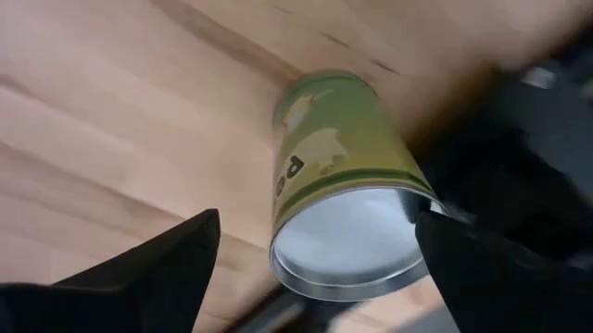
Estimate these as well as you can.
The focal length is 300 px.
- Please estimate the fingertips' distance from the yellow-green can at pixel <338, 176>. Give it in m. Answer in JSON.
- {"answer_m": 0.020}
